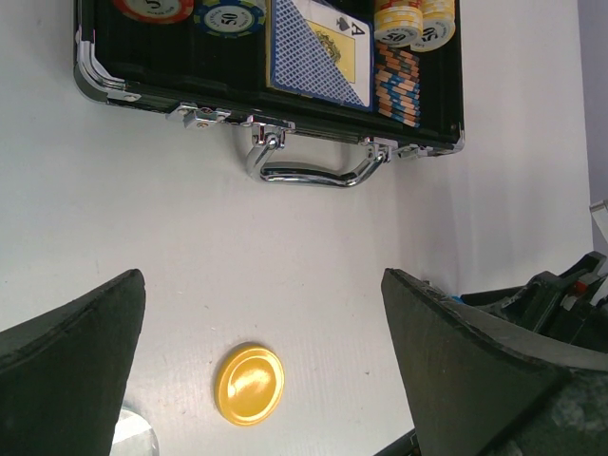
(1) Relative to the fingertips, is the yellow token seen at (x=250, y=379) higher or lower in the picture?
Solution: lower
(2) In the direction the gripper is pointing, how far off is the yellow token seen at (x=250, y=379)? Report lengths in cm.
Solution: 1.1
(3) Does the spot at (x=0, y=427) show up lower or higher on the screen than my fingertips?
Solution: lower
